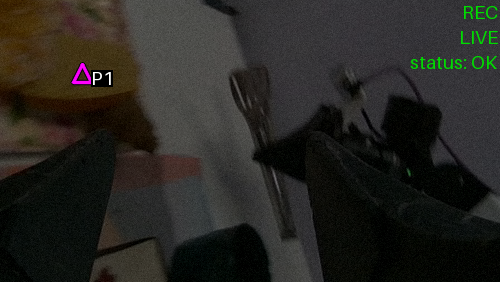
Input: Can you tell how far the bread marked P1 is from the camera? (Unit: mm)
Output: About 396 millimetres
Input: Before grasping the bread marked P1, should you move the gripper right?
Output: Nope
